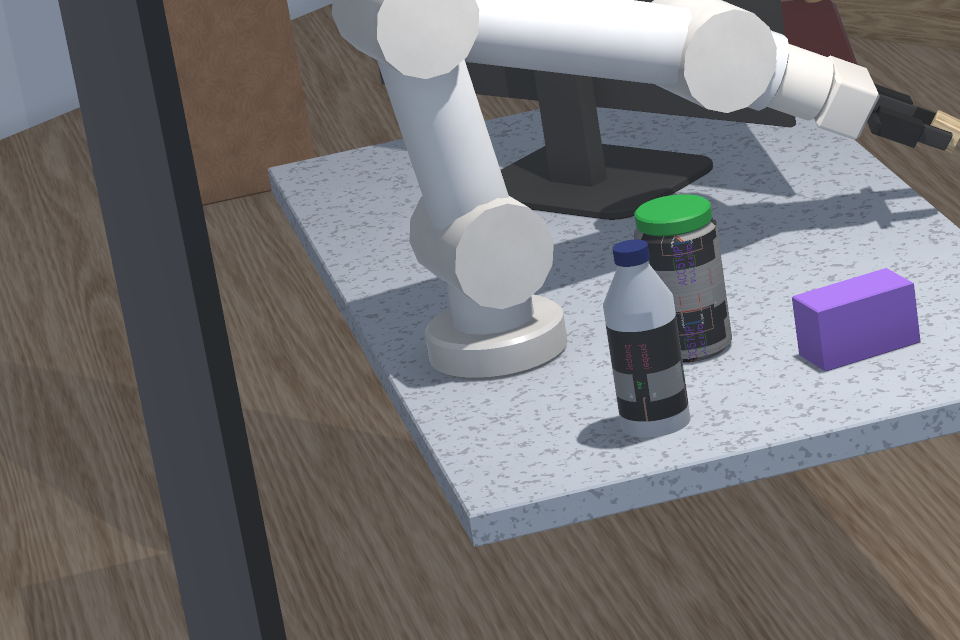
closer one (the spot at pixel (693, 164), the block at (856, 319)): the block at (856, 319)
3D dist the bottle at (644, 346) to the block at (856, 319): 0.2 meters
closer: the spot at pixel (388, 355) or the spot at pixel (557, 591): the spot at pixel (388, 355)
distance camera to the bottle at (644, 346): 2.8 meters
